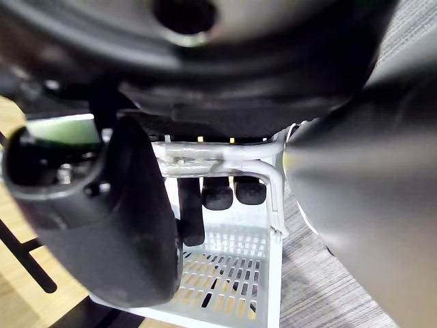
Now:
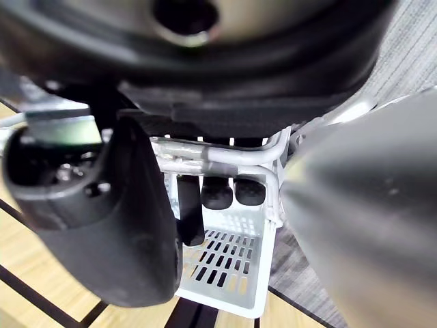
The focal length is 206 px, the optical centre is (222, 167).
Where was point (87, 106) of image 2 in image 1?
moved
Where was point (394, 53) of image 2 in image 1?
hidden
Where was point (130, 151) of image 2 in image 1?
on the gripper
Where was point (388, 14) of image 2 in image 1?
on the gripper
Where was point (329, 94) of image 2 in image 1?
on the gripper
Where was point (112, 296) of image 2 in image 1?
on the gripper
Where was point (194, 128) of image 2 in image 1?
on the gripper
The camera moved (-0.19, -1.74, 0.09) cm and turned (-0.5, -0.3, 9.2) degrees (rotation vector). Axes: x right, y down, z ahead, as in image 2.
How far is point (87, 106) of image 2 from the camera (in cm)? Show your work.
Match in image 1: it moved, so can't triangulate
Depth by eye ≈ 5.5 cm
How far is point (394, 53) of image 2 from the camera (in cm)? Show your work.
Match in image 1: hidden, so can't triangulate
Depth by eye ≈ 51.6 cm
